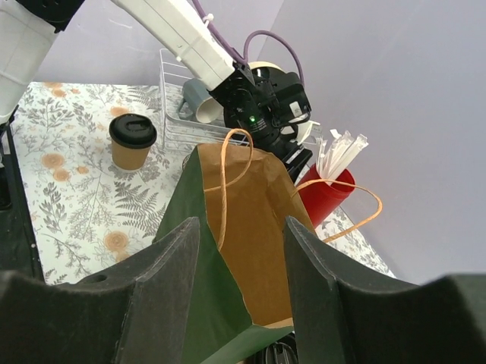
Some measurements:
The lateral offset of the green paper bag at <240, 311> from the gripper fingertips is 0.1 centimeters left.
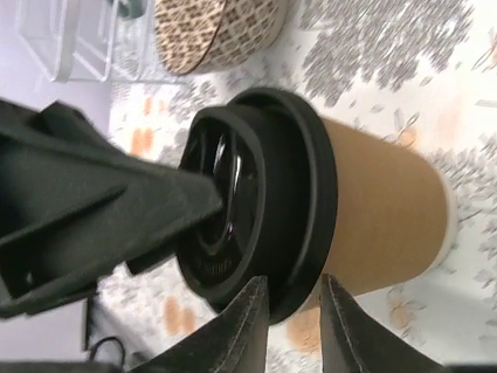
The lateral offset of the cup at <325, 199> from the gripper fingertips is 1.0 centimeters right.
